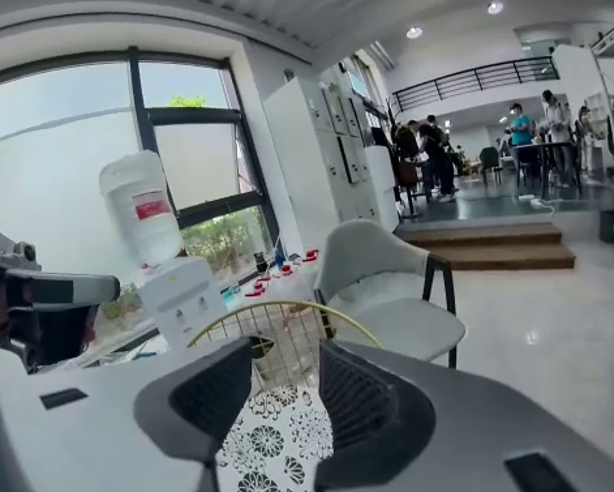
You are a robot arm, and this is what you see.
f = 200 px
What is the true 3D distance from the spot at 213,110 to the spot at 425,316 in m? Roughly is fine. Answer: 2.0 m.
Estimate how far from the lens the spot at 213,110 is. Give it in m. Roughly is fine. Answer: 1.4 m.
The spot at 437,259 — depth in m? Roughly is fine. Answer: 0.7 m.
